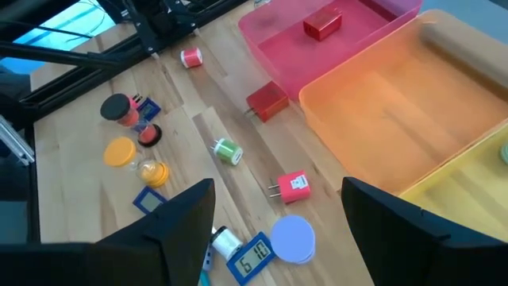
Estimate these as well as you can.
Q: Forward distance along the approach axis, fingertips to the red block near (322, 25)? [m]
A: About 0.418 m
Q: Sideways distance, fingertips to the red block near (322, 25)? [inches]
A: Right 4.2 in
